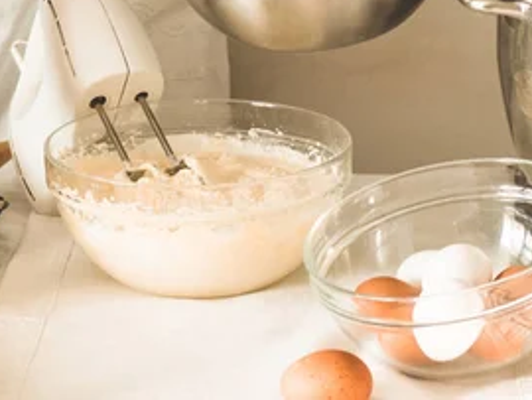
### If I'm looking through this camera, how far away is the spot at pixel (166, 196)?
185.1 cm

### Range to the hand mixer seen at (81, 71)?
195.5 cm

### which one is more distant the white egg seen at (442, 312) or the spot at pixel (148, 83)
The spot at pixel (148, 83)

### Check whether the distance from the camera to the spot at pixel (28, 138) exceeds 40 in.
Yes

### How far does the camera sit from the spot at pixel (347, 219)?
184.4 cm

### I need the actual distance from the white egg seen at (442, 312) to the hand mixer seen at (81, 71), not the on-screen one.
40.6 cm

